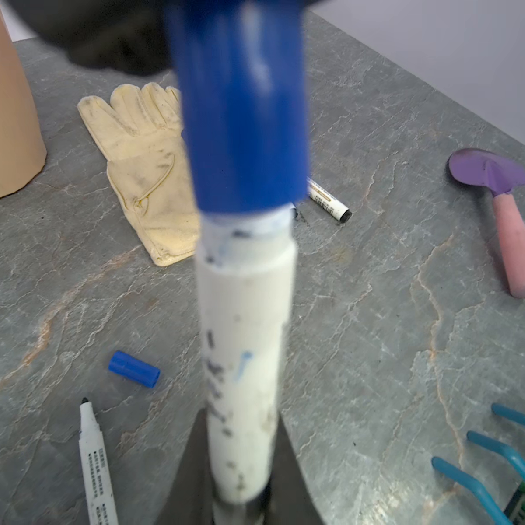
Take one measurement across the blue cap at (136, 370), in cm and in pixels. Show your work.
True span ≈ 3.5 cm
Opposite edges: (111, 358), (157, 380)
Span in the image = √((157 - 111)² + (380 - 358)²) = 51 px
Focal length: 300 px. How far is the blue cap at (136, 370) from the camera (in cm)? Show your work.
Depth = focal length · true span / span in the image = 300 · 3.5 / 51 = 20.6 cm
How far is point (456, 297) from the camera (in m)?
0.268
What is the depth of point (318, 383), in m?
0.220
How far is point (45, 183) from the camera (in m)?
0.297
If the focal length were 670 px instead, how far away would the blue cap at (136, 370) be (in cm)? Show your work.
Depth = focal length · true span / span in the image = 670 · 3.5 / 51 = 46.0 cm
